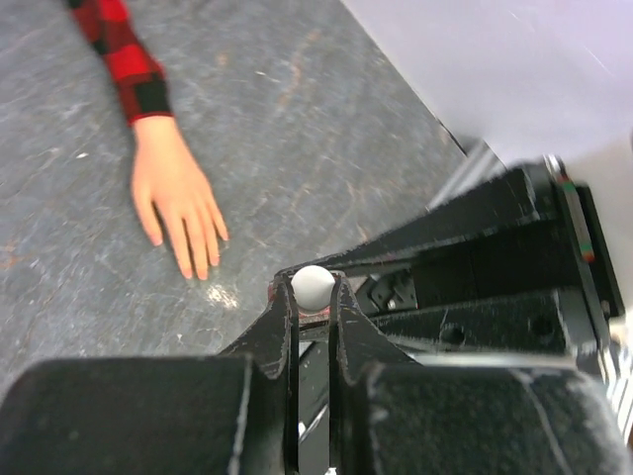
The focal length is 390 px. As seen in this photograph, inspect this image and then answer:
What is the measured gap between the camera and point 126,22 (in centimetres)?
44.4

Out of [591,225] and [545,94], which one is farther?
[545,94]

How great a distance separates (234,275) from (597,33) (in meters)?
0.582

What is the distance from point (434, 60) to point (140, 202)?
55.4cm

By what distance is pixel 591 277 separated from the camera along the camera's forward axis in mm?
127

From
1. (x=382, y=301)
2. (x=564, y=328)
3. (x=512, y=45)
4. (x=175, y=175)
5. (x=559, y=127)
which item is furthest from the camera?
(x=559, y=127)

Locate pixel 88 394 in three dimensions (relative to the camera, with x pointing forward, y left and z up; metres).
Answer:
(0.033, 0.020, -0.014)

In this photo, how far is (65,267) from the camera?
40.5cm

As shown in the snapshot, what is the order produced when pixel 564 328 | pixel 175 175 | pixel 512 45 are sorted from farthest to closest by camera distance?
pixel 512 45 → pixel 175 175 → pixel 564 328

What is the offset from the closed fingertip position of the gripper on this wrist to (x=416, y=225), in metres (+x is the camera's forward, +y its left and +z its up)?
(0.013, -0.041, 0.024)

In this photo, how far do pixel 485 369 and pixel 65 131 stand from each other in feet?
1.706

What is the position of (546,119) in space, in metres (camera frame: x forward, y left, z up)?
(0.638, -0.373, 0.199)

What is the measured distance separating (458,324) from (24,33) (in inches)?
21.95

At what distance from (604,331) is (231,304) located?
0.404m

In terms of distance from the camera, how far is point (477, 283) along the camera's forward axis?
0.557 ft

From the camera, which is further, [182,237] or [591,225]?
[182,237]

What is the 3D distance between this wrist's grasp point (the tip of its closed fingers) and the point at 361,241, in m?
0.426

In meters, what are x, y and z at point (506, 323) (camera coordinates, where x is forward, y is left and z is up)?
(0.134, -0.064, -0.029)

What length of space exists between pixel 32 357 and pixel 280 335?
0.407 m

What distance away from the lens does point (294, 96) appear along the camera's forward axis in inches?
22.73

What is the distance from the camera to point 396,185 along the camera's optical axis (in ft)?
2.044

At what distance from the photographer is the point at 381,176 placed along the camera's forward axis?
2.015 ft

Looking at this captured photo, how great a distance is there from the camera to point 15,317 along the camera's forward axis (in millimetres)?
378

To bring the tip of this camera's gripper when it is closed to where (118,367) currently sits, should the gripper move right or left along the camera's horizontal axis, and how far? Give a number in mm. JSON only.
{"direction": "left", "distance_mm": 17}

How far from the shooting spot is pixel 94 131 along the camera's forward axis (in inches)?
17.63

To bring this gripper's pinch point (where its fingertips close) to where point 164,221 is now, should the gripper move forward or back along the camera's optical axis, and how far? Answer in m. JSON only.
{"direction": "forward", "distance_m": 0.288}

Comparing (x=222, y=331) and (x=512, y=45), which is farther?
(x=512, y=45)
